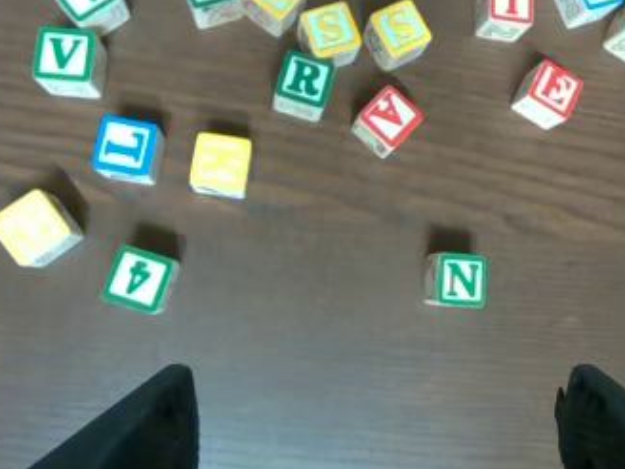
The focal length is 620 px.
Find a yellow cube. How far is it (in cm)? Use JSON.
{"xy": [223, 151], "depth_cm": 34.7}
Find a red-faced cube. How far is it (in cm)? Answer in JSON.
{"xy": [549, 92], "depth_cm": 39.3}
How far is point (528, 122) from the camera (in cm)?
41.9
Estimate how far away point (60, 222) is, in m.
0.326
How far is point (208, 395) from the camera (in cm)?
35.3
